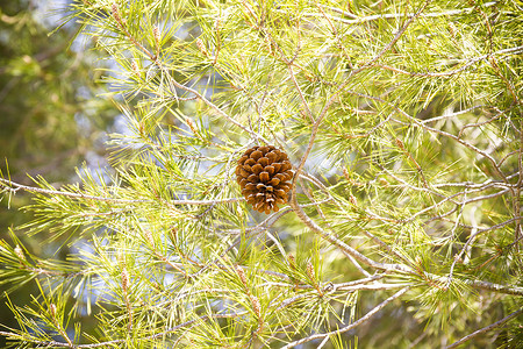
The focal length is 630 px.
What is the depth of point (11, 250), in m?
0.764
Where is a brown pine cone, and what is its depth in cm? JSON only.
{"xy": [264, 177], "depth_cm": 69.0}
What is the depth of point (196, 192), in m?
0.802
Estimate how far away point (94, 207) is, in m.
0.783
